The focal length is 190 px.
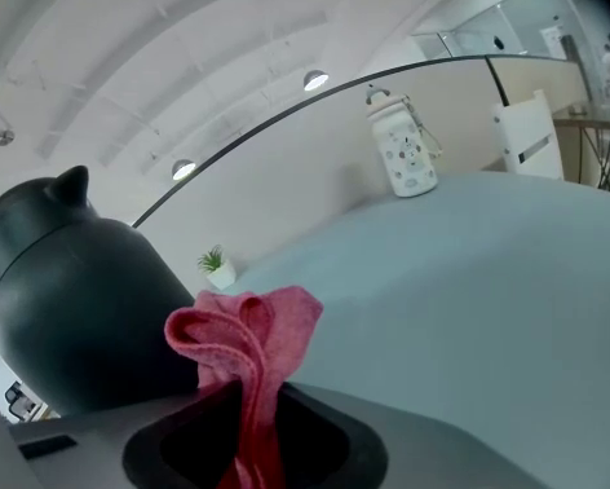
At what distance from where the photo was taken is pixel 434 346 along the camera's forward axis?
109 millimetres

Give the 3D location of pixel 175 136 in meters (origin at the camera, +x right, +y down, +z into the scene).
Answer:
(-2.707, -2.562, 3.600)

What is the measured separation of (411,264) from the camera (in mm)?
196

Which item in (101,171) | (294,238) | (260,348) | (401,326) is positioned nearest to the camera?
(260,348)

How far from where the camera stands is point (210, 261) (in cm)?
37.7

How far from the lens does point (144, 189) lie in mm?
3706

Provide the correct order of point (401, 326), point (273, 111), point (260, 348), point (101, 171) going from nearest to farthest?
point (260, 348)
point (401, 326)
point (101, 171)
point (273, 111)

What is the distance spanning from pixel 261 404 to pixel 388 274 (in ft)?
0.56

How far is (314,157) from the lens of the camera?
41.0 cm

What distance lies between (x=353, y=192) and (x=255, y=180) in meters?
0.21

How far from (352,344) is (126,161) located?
5.07 meters

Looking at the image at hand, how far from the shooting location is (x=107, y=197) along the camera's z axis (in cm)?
255.0

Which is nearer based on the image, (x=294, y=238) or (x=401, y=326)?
(x=401, y=326)

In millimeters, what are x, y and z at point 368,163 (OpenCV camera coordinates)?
(143, -179, 434)

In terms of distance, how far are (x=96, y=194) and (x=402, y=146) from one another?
4.30 m

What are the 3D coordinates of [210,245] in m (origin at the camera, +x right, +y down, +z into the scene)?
(-0.211, -0.004, 0.406)

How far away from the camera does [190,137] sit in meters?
3.93

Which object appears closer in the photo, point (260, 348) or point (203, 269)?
point (260, 348)

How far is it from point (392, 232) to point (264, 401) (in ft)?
0.85

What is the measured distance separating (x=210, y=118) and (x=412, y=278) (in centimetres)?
522.2

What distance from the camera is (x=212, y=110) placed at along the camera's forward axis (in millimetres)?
3753

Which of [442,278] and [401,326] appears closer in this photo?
[401,326]

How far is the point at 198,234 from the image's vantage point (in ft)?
1.30
